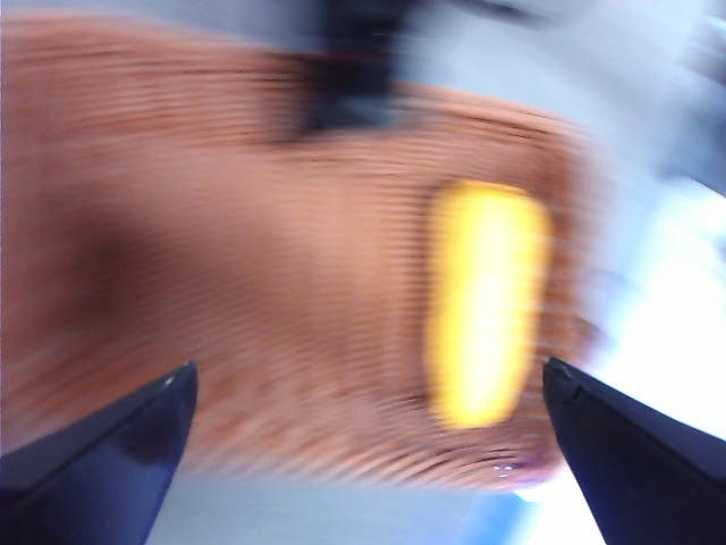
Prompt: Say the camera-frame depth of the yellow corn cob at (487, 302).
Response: ~0.305 metres

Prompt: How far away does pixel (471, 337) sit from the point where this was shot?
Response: ~0.305 metres

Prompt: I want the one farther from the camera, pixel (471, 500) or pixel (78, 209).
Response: Pixel (471, 500)

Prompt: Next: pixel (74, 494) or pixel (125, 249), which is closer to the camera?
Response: Pixel (74, 494)

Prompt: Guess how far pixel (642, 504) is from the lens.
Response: ~0.091 metres

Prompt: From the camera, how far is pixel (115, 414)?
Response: ~0.099 metres

